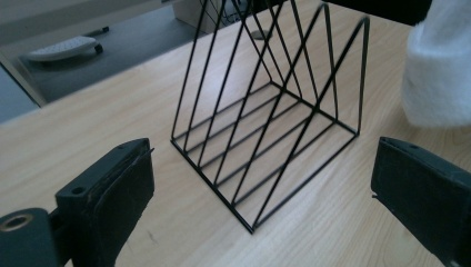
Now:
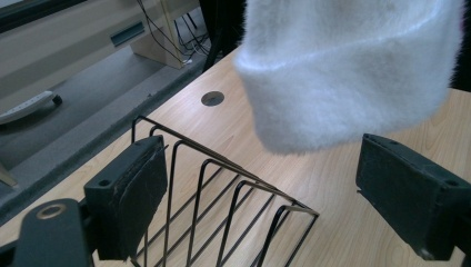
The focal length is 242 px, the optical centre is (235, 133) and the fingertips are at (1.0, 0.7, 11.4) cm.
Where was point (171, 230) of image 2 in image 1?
[216, 121]
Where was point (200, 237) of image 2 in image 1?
[240, 133]
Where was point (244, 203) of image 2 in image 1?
[283, 116]
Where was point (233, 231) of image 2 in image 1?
[270, 136]
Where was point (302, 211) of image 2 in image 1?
[343, 130]
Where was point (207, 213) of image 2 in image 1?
[249, 116]
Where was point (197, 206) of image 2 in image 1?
[243, 107]
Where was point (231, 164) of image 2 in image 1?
[276, 81]
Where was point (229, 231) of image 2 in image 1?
[265, 135]
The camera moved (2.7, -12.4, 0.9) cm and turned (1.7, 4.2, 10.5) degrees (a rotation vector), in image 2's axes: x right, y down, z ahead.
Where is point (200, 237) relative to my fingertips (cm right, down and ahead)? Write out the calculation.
In image 1: (240, 133)
Lens distortion: small
Corrected for the turn = (240, 133) rotated by (-1.7, -4.2, -10.5) degrees = (223, 141)
Disparity in y = 141 - 237 = -96 px
Pixels from centre = 141 - 133 = 8 px
Depth = (focal length · move down - pixels from centre · move ahead) / disparity = (242 · (-12.4) - 8 · 0.9) / (-96) = (-3000.8 - 7.2) / (-96) = -3008 / (-96) = 31.3 cm
Right of the camera = (x - centre x) · depth / focal length = (200 - 235) · 31.3 / 242 = -4.5 cm
Down from the camera = (y - centre y) · depth / focal length = (237 - 133) · 31.3 / 242 = 13.5 cm
Offset = (right, down, depth) - fingertips = (-4.5, 13.5, 31.3) - (1.0, 0.7, 11.4) = (-5.5, 12.8, 19.9) cm
Between the fingers? no
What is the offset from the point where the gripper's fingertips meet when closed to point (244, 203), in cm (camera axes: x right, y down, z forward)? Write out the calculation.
In image 1: (283, 116)
Lens distortion: small
Corrected for the turn = (283, 116) rotated by (-1.7, -4.2, -10.5) degrees = (262, 117)
Disparity in y = 117 - 203 = -86 px
Pixels from centre = 117 - 133 = -16 px
Depth = (focal length · move down - pixels from centre · move ahead) / disparity = (242 · (-12.4) - (-16) · 0.9) / (-86) = (-3000.8 - (-14.4)) / (-86) = -2986.4 / (-86) = 34.7 cm
Right of the camera = (x - centre x) · depth / focal length = (244 - 235) · 34.7 / 242 = 1.3 cm
Down from the camera = (y - centre y) · depth / focal length = (203 - 133) · 34.7 / 242 = 10.0 cm
Offset = (right, down, depth) - fingertips = (1.3, 10.0, 34.7) - (1.0, 0.7, 11.4) = (0.3, 9.3, 23.3) cm
Between the fingers? no
